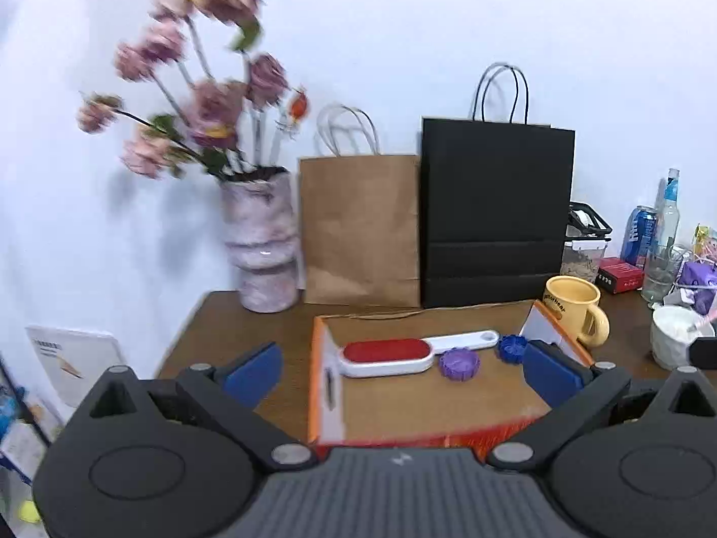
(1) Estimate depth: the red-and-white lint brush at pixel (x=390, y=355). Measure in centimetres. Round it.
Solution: The red-and-white lint brush at pixel (x=390, y=355) sits about 50 centimetres away.
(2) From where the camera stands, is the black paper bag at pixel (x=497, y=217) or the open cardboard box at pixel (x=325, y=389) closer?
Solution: Closer: the open cardboard box
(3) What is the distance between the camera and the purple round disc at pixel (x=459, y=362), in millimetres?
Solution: It's roughly 495 millimetres from the lens.
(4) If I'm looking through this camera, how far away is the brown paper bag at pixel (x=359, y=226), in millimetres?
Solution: That's 639 millimetres.
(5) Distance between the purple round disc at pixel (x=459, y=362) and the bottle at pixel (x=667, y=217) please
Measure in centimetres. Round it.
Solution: My estimate is 61 centimetres.
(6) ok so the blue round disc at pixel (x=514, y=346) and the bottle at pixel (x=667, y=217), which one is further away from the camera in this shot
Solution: The bottle is farther.
